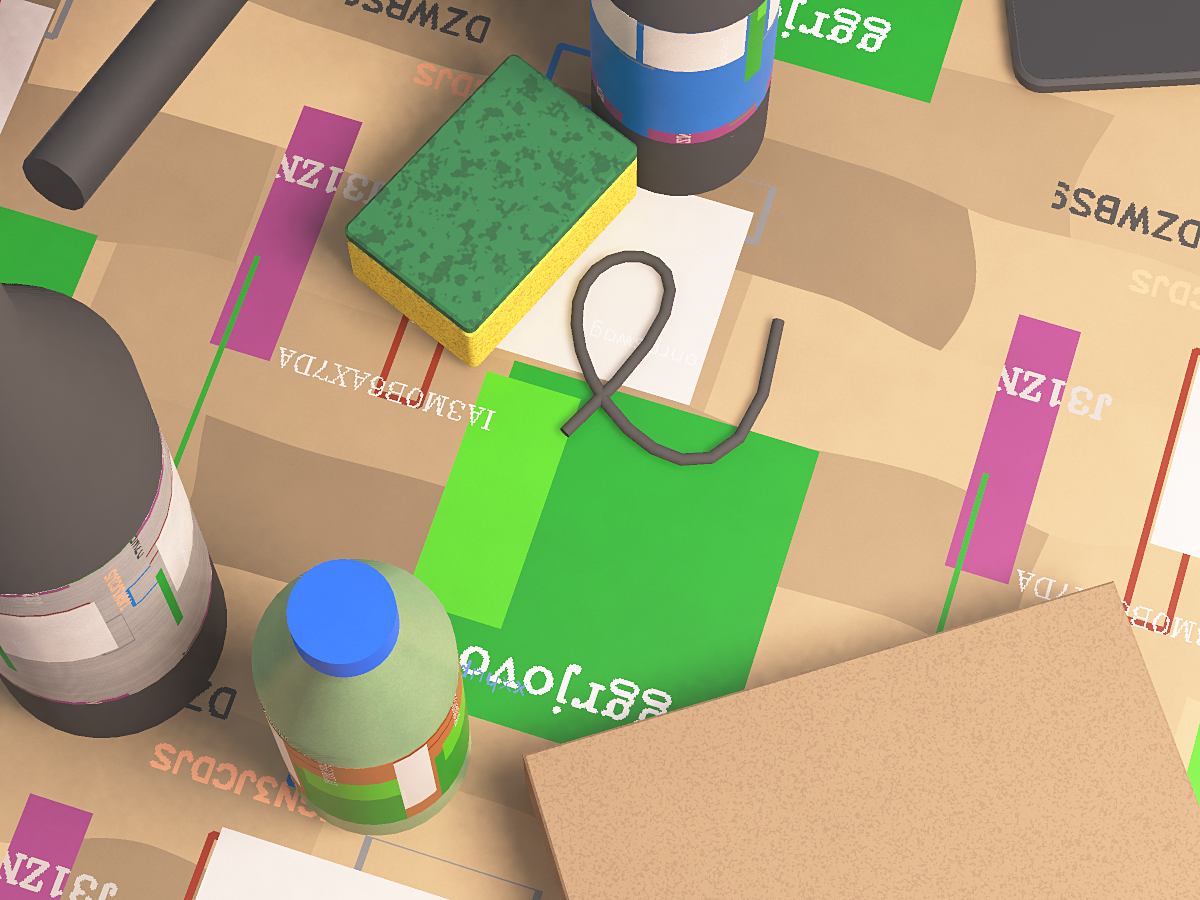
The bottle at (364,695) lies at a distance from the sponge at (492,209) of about 8.1 in.
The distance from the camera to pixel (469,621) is 37.9 in.
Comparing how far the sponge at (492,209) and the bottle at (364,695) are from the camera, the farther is the sponge.
